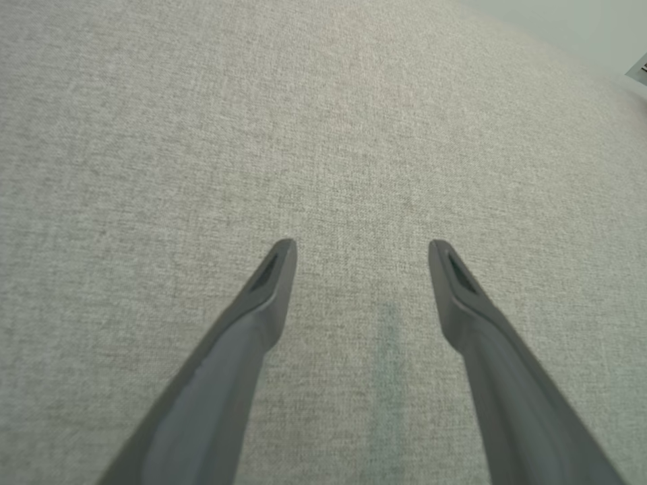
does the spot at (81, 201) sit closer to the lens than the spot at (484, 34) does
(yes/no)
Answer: Yes.
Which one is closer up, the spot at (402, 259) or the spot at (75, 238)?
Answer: spot at (75, 238)
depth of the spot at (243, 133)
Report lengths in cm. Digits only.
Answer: 13.7
